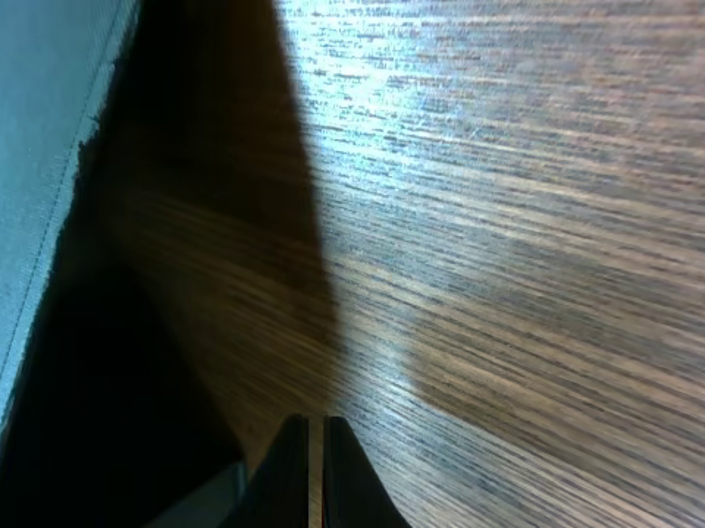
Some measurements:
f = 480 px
the surface at (102, 103) range from camera - 3.3 in
the surface at (317, 176) distance from lens - 4.1 in
the surface at (137, 206) z-depth - 5.8 in
the surface at (337, 195) to the surface at (244, 462) dist - 3.7 in
